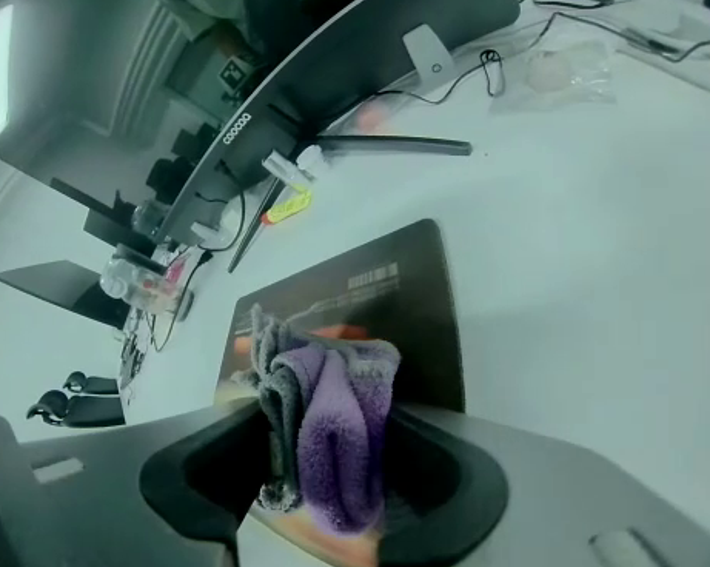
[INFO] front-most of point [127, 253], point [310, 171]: point [310, 171]
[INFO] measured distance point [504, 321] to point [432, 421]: 5 centimeters
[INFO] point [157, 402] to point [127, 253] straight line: 69 centimeters
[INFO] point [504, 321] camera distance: 10 centimeters
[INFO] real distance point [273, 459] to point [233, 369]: 15 centimeters
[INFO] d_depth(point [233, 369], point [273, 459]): 12 centimeters
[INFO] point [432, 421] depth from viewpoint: 8 centimeters
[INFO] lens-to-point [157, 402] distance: 34 centimeters
